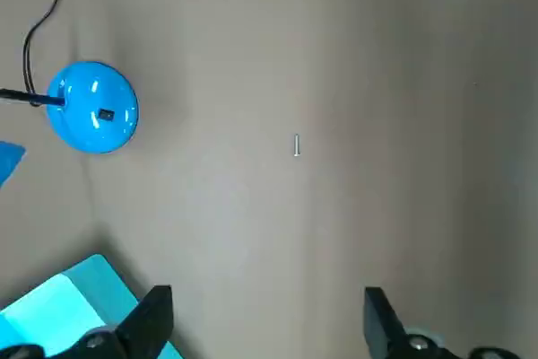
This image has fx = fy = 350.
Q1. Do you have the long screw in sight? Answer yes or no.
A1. yes

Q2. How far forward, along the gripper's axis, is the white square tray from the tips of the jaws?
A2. white square tray not visible

